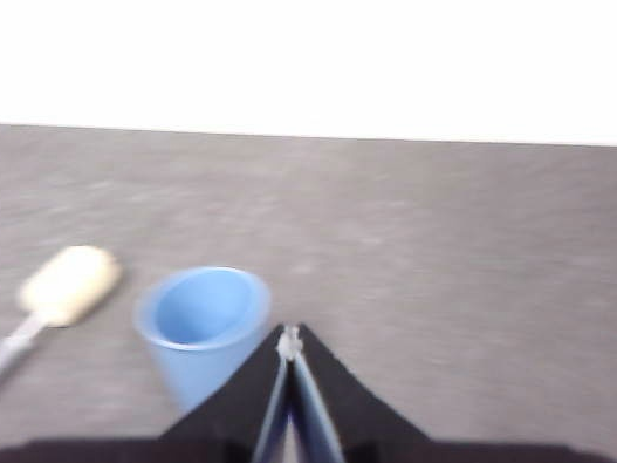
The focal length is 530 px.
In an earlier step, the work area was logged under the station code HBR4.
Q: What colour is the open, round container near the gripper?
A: The container is blue.
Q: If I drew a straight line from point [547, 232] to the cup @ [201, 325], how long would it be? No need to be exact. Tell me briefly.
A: Estimated: 38 centimeters.
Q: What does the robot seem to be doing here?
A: Reaching towards a cup
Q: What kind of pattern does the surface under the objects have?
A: The surface has a mottled pattern with faint, lighter patches.
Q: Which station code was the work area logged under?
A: The work area was logged under station code HBR4.
